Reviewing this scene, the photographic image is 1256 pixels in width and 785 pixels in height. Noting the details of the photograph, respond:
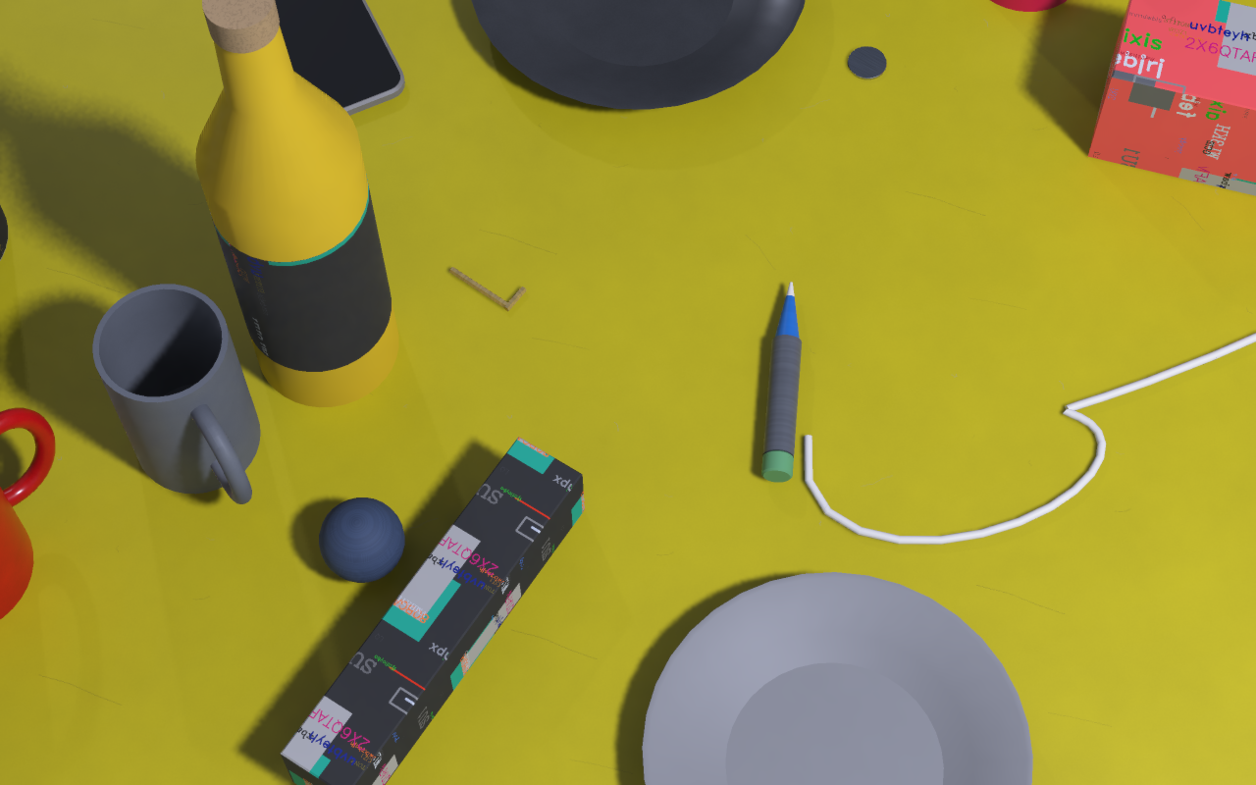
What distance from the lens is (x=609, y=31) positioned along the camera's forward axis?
1.326 meters

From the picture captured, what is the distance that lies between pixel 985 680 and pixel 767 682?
0.106 metres

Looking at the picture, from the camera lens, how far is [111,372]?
114.7 centimetres

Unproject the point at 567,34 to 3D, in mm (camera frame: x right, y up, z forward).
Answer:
(-34, 204, 1325)

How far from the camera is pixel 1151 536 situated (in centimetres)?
118.2

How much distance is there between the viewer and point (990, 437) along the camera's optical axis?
120.9cm

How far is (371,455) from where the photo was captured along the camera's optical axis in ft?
3.962

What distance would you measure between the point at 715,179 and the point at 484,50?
158mm

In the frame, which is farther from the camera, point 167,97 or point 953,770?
point 167,97

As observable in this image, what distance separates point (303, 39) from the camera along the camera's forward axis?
132.0 centimetres

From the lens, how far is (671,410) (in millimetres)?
1218

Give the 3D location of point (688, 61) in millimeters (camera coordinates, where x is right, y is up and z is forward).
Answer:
(34, 188, 1313)

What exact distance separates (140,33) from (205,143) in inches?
12.04

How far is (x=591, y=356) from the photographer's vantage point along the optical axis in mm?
1233

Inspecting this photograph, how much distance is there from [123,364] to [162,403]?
67mm

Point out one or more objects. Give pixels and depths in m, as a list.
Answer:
- hex key [489, 292]: 1.248 m

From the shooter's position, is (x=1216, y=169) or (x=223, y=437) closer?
(x=223, y=437)

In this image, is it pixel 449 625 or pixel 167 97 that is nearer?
pixel 449 625
